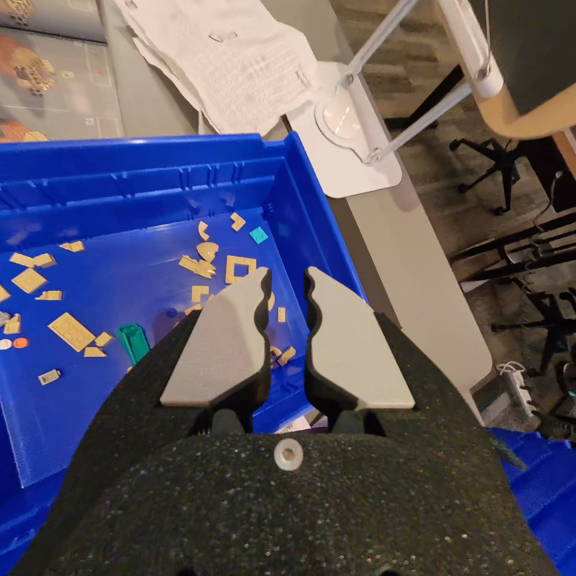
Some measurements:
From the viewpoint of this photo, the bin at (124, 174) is 6.9 in away.
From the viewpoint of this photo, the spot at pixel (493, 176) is 79.9 in away.
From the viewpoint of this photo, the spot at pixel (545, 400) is 64.9 in away.
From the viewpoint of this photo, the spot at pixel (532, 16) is 8.1 in away.
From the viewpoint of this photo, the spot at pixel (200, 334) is 3.3 in away.
